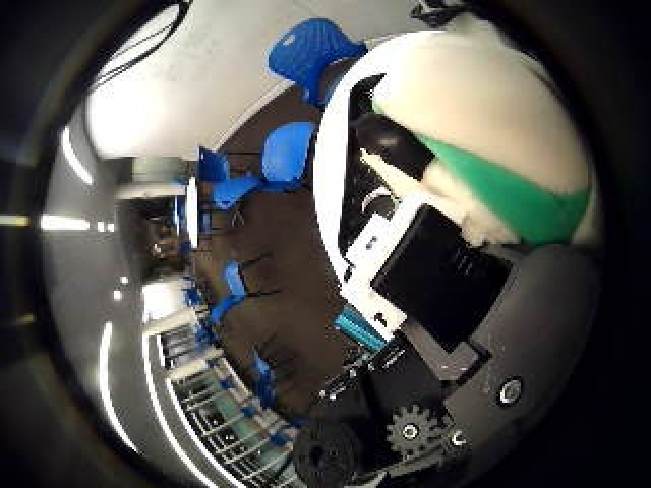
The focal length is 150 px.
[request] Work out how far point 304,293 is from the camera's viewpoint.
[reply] 1.74 metres
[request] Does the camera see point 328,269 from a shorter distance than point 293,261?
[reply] yes
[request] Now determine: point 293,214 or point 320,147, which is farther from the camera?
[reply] point 293,214
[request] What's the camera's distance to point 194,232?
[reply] 1.56 metres
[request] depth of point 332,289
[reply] 1.52 metres
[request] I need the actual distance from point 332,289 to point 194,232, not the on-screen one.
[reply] 1.83 metres
